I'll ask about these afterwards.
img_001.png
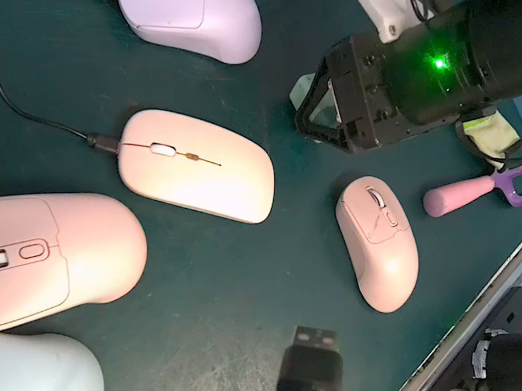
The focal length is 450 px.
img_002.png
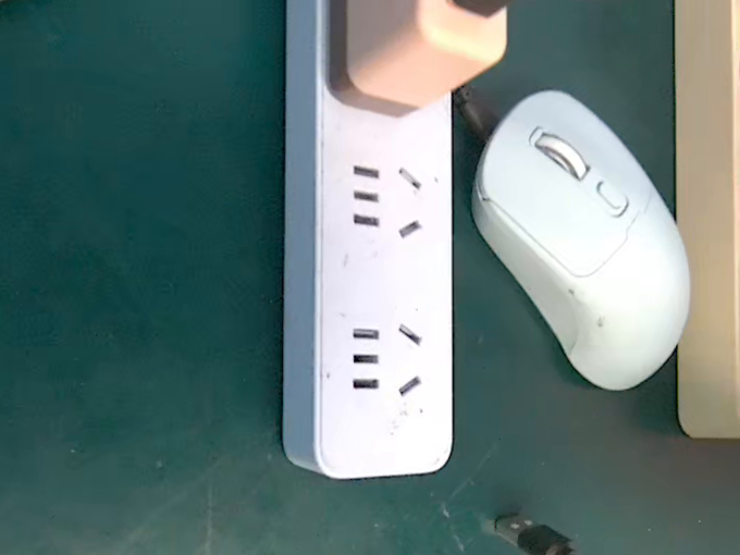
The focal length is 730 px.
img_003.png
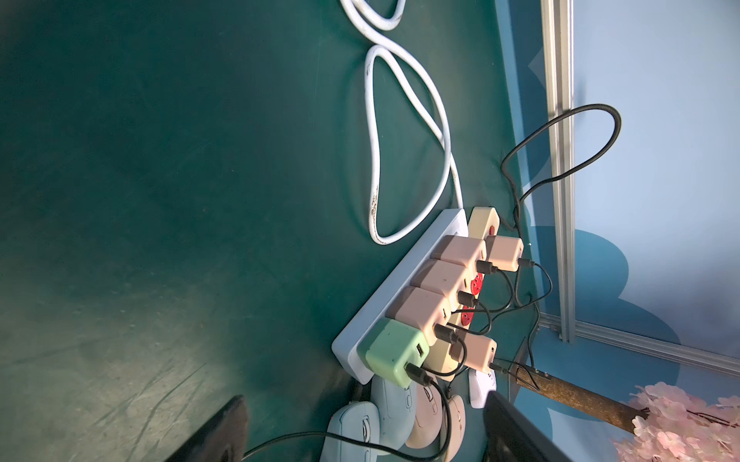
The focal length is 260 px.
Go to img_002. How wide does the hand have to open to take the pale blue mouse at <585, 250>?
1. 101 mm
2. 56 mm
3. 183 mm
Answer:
2. 56 mm
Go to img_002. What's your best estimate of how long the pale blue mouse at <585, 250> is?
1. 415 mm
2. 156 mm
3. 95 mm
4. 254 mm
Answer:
3. 95 mm
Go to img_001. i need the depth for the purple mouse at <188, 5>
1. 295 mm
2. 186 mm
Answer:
1. 295 mm
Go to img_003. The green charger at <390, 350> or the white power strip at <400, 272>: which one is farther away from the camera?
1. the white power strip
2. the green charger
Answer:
1. the white power strip
